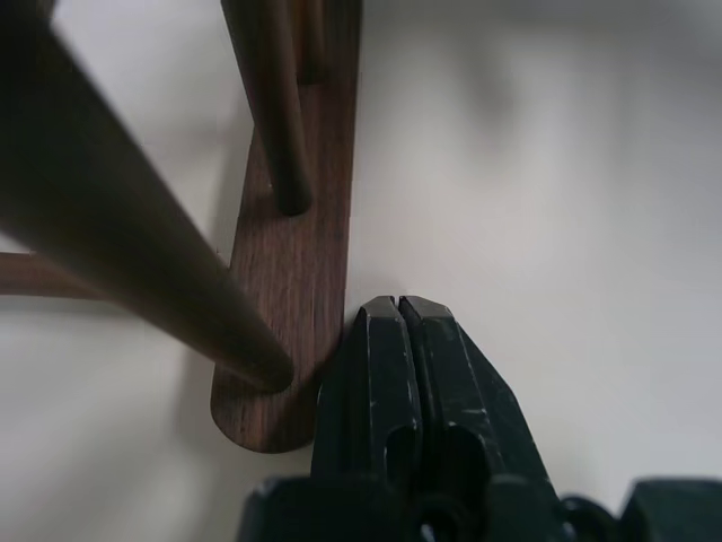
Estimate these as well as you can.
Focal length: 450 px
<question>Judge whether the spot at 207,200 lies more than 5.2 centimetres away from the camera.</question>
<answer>Yes</answer>
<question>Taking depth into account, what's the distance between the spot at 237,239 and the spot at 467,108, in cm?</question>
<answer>7.9</answer>
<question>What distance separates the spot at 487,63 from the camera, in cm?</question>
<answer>13.9</answer>
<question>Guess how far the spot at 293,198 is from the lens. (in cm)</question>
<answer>9.8</answer>
